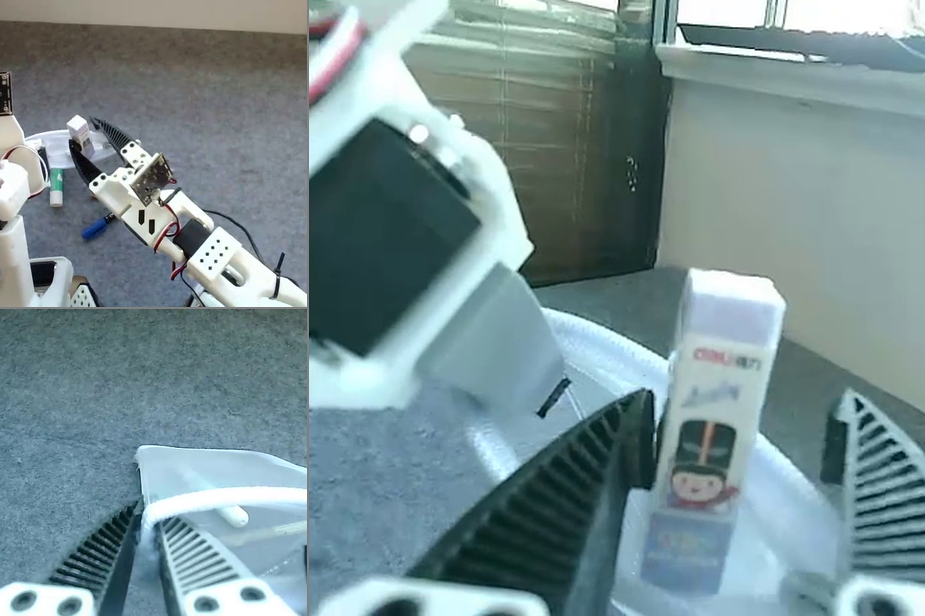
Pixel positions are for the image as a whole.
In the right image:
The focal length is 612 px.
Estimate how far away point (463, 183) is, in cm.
10.6
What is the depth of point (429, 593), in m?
0.07
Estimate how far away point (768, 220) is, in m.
0.62
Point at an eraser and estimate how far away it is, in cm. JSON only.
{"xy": [710, 426], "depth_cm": 11.6}
